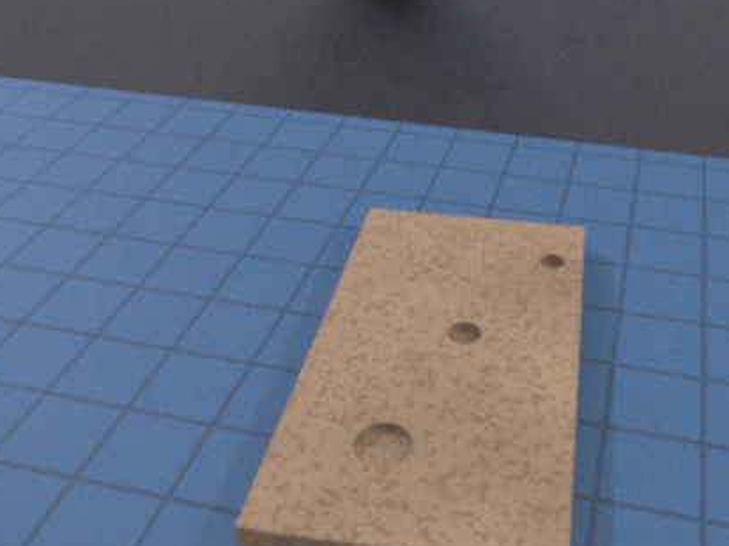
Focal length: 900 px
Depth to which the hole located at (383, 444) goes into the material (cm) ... 0.3
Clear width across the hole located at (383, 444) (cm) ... 1.9
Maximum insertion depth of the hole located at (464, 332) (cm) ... 0.4
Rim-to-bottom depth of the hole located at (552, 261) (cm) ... 0.4
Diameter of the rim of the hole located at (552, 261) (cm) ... 1.0
